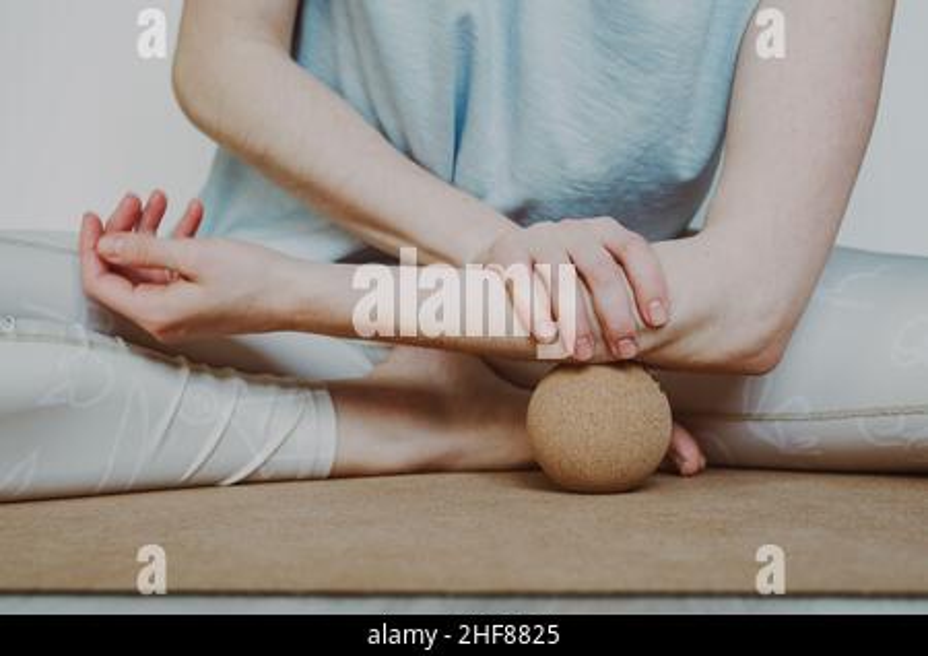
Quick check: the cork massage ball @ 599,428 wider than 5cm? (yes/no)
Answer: Yes
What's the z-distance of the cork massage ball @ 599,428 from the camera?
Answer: 95cm
